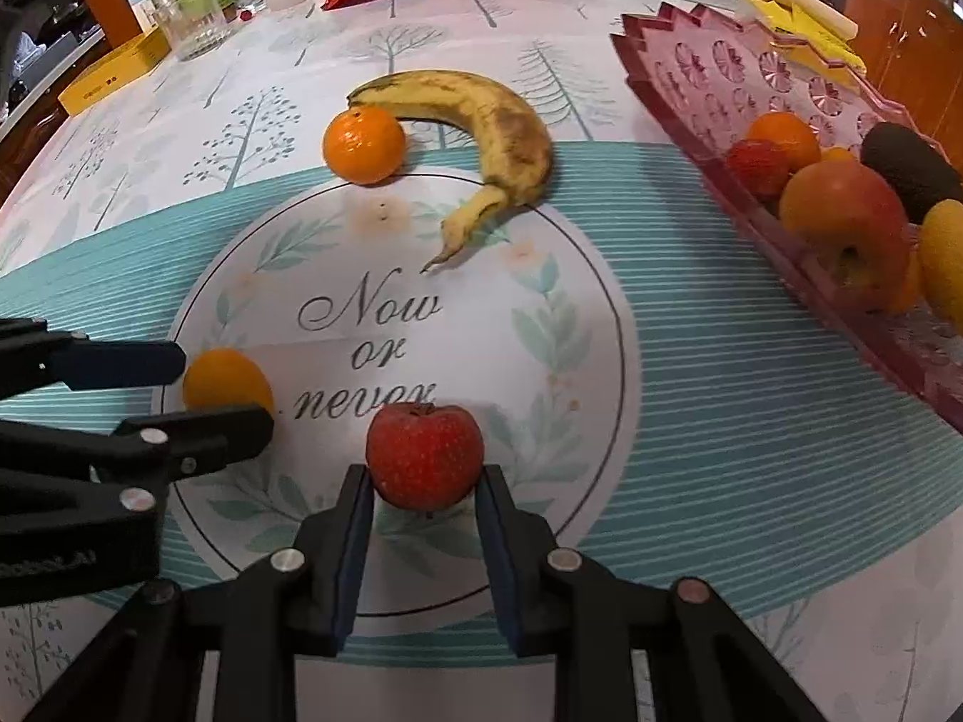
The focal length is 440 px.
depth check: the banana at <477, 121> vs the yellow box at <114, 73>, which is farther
That's the yellow box.
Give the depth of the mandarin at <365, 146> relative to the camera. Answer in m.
It's about 0.183 m away.
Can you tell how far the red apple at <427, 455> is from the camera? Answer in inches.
It's roughly 4.2 in from the lens.
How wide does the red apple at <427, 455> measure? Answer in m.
My estimate is 0.031 m.
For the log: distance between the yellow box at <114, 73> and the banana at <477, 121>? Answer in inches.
It comes to 23.2 in.
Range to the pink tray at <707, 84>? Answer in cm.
The camera is 16.8 cm from the pink tray at <707, 84>.
